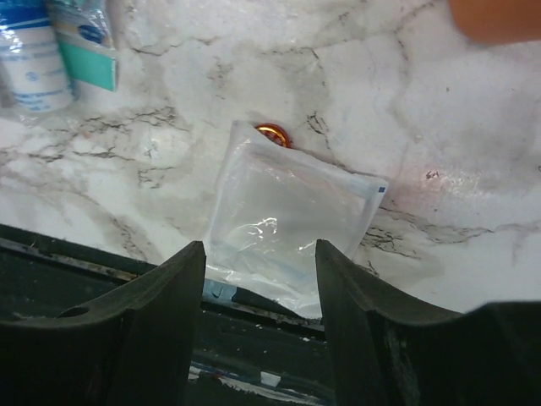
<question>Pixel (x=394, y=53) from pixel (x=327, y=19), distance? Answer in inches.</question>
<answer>approximately 1.5in</answer>
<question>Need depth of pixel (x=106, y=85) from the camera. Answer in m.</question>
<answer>approximately 0.204m</answer>
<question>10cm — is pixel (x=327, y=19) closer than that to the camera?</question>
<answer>no</answer>
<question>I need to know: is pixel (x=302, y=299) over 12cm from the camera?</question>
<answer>yes</answer>
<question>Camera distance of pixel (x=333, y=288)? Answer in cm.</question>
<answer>approximately 10.8cm</answer>
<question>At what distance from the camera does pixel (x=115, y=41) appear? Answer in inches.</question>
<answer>approximately 7.6in</answer>
